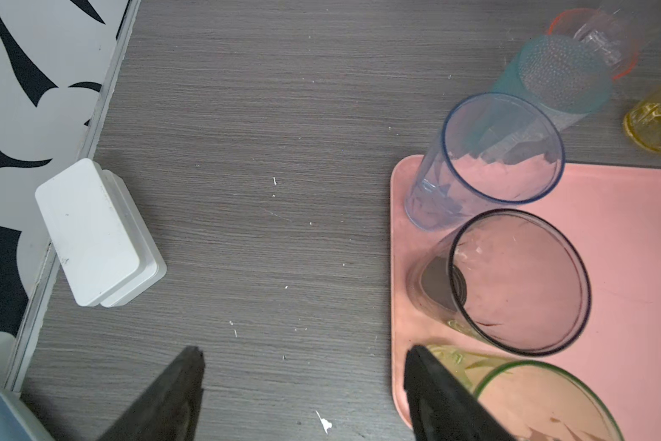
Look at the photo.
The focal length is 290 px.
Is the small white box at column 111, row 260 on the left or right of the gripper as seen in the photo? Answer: left
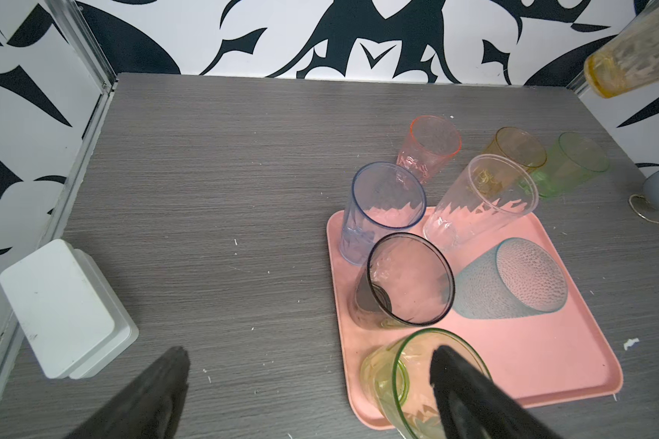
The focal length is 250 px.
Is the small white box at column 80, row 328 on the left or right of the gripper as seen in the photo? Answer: left
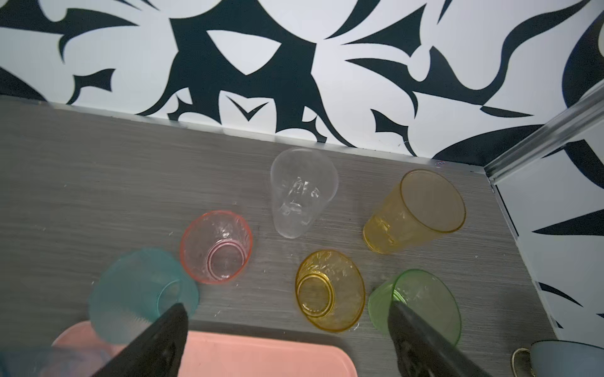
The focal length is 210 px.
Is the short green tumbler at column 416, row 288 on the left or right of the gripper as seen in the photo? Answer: right
